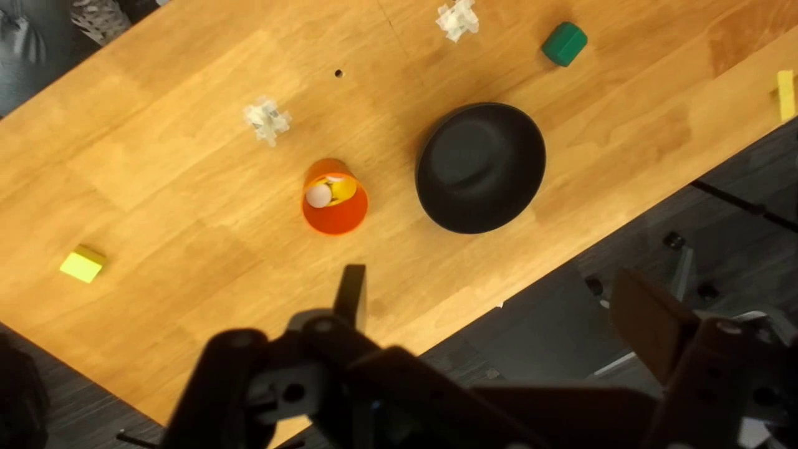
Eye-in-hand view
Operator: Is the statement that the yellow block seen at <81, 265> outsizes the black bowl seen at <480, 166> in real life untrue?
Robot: yes
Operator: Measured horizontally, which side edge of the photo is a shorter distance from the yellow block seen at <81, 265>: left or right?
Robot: left
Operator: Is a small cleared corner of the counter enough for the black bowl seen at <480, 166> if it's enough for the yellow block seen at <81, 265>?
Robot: no
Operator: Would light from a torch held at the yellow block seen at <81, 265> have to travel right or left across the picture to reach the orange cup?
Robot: right
